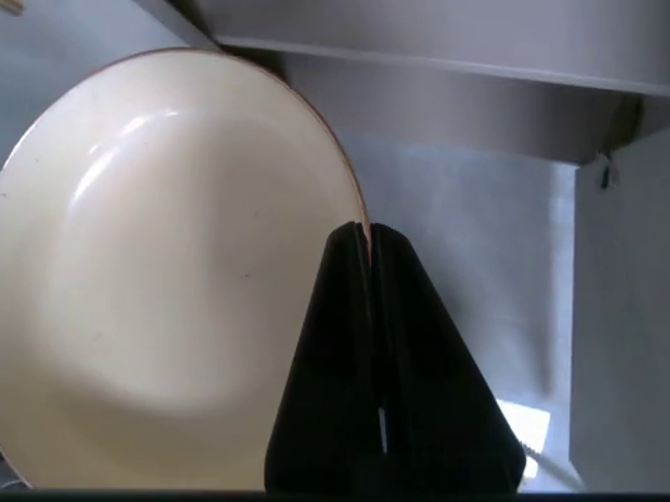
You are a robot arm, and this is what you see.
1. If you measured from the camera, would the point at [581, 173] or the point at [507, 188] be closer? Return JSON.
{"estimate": "point at [581, 173]"}
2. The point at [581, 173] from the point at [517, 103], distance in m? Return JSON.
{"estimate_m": 0.141}
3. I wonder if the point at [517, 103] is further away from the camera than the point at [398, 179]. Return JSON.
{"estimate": false}
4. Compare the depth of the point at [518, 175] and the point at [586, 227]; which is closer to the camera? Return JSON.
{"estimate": "point at [586, 227]"}
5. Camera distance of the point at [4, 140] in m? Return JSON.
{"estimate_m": 0.676}
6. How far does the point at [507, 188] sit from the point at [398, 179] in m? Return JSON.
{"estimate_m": 0.180}
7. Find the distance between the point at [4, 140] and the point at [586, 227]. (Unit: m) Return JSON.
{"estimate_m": 0.831}
